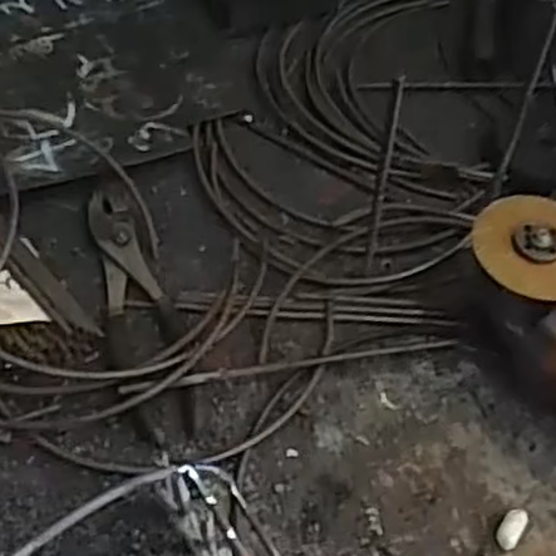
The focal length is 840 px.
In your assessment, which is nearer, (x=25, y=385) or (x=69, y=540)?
(x=69, y=540)

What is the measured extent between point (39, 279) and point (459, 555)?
305 millimetres

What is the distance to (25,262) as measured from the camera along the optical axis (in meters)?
0.55

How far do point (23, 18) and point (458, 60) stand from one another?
37.5cm

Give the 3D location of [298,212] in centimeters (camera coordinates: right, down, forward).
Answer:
(1.5, -4.8, 61.8)

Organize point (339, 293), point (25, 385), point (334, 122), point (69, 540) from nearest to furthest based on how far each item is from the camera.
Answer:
point (69, 540), point (25, 385), point (339, 293), point (334, 122)

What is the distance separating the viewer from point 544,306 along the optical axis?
49.5cm

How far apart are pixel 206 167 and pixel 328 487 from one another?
0.26 meters

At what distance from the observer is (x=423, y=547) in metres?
0.48

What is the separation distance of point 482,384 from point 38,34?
1.487ft

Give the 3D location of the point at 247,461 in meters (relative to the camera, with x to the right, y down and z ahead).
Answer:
(-0.018, 0.109, 0.504)

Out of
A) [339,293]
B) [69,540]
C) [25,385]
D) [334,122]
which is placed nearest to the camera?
[69,540]

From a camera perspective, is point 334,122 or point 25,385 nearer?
point 25,385

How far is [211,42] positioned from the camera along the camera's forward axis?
0.71 metres

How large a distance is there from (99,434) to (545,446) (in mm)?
270

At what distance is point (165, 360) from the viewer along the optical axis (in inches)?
20.72

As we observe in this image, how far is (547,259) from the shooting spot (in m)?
0.49

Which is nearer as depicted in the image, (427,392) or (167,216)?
(427,392)

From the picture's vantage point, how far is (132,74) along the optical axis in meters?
0.67

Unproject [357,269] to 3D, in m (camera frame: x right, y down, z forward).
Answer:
(0.056, -0.007, 0.599)

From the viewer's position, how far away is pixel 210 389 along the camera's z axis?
528mm

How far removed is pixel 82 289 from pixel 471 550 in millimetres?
291

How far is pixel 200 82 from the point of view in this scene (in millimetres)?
676
